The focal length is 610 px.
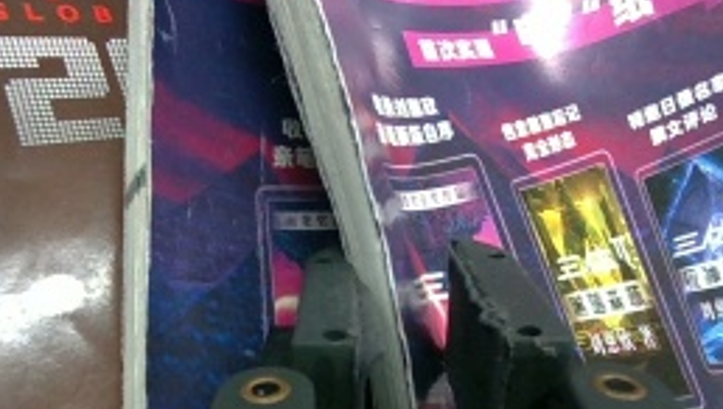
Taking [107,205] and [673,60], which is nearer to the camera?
[107,205]

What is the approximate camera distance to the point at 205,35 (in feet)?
0.405

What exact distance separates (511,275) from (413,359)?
0.064ft

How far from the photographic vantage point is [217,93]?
12.0 centimetres

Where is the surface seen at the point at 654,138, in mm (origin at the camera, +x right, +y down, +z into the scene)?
(76, -17, 160)

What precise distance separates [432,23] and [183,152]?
0.071 meters

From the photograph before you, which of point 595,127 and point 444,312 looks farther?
point 595,127

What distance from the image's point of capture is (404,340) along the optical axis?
0.295 feet

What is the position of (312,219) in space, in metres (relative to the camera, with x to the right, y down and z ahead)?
(-0.009, 0.003, 0.117)

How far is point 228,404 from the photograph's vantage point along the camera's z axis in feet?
0.208

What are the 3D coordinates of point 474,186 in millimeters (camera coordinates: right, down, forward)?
(25, -4, 133)

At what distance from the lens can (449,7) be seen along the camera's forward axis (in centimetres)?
15.3

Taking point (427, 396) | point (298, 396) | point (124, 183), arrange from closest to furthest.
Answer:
point (298, 396) < point (427, 396) < point (124, 183)

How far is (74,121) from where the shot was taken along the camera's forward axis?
0.113 metres

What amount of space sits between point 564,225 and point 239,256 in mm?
81

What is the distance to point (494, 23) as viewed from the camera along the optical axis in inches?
6.19

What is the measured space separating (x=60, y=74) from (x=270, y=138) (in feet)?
0.134

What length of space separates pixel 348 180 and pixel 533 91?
0.081m

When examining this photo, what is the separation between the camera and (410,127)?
0.126m

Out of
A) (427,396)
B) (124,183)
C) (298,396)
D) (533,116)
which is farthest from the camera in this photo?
(533,116)

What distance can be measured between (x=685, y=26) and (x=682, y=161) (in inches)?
1.49

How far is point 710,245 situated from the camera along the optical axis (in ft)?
0.509
